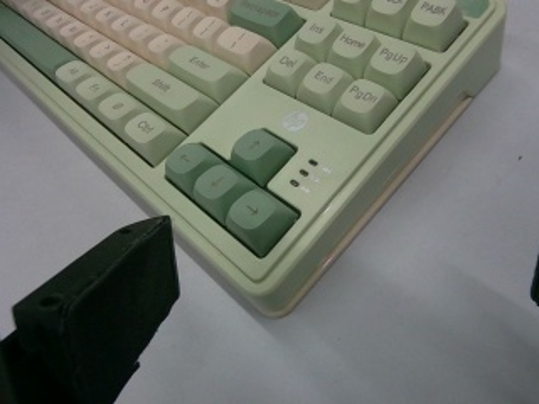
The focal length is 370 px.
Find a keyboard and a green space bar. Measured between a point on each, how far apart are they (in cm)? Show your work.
Keyboard: pixel (261, 108), depth ~ 14.7 cm
Green space bar: pixel (37, 47), depth ~ 20.2 cm
Difference across the image ~ 14.2 cm
Depth difference = 20.2 - 14.7 = 5.5 cm
Distance = sqrt(difference across the image**2 + depth difference**2) = sqrt(14.2**2 + 5.5**2) = 15.2 cm
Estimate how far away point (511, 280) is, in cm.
11.9
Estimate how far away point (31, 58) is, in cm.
20.1
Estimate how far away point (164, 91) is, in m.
0.157
